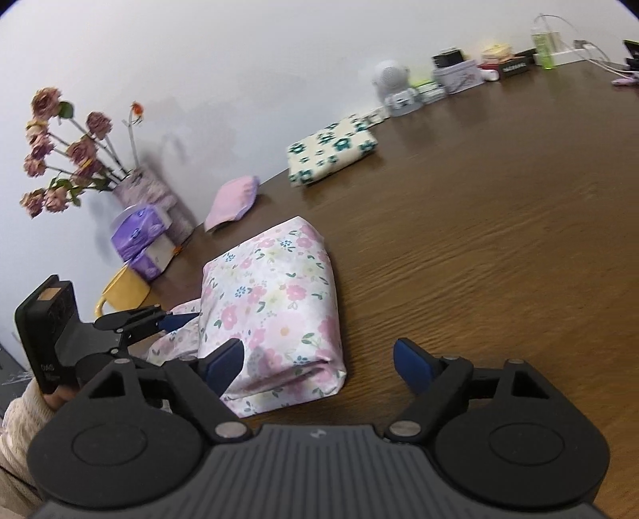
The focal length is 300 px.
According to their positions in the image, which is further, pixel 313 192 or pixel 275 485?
pixel 313 192

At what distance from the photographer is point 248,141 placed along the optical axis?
695mm

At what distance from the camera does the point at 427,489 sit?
0.04 m

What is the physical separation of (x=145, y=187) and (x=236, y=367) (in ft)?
2.35

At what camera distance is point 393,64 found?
0.52 meters

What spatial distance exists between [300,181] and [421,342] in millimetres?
384

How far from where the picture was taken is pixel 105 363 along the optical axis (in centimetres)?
19.6

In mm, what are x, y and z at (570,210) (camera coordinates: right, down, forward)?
(190, -45, 162)

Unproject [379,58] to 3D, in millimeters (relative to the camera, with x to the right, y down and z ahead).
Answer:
(143, -502, 570)

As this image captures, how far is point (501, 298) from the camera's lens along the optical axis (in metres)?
0.15

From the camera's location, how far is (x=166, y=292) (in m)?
0.50

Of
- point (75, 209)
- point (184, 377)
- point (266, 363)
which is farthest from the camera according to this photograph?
point (75, 209)

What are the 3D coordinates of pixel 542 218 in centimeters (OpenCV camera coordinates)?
(16.8, -3.9, 17.5)

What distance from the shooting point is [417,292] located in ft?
0.64

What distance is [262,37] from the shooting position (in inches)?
21.21

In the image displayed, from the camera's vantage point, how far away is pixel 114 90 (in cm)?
57.3

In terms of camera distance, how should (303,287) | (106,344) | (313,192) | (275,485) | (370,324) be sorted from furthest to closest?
(313,192) > (106,344) > (370,324) > (303,287) > (275,485)

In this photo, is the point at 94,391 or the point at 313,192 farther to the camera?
the point at 313,192

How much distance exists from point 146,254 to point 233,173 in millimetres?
312

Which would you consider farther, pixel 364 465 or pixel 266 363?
pixel 266 363

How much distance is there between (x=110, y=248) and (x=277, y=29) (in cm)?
89.1

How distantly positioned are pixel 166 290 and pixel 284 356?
0.45 m

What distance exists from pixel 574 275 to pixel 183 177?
2.808 ft
